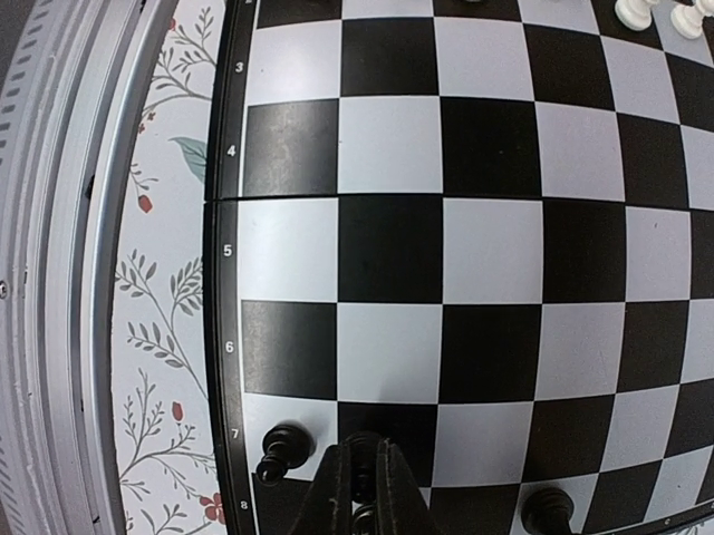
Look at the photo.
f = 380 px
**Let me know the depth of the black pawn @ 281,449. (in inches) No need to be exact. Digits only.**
4

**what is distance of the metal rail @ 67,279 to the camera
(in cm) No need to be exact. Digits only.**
14

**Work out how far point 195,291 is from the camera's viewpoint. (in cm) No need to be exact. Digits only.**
14

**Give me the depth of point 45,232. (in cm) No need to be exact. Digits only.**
15

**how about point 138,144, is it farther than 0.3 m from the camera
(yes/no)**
no

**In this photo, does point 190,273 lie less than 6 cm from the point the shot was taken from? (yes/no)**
no

